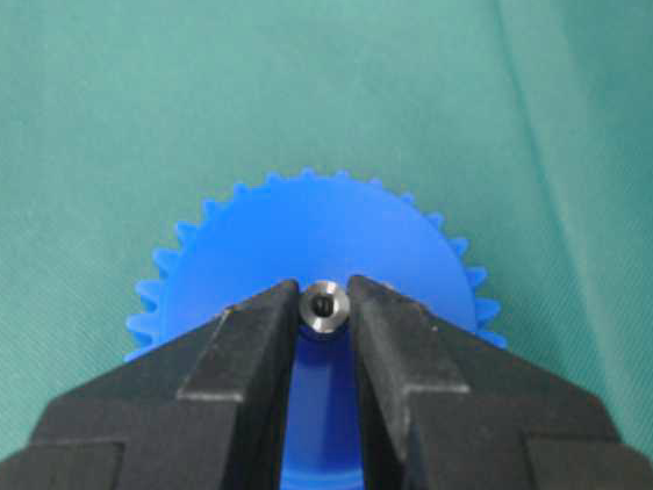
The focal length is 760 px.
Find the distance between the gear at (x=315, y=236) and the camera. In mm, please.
172
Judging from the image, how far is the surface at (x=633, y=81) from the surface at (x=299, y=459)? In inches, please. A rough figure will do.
6
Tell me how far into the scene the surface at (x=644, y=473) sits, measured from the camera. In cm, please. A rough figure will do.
7
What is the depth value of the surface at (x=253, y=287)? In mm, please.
176
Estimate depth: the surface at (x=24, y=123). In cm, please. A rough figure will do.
21
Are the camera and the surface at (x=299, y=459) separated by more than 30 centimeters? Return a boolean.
False
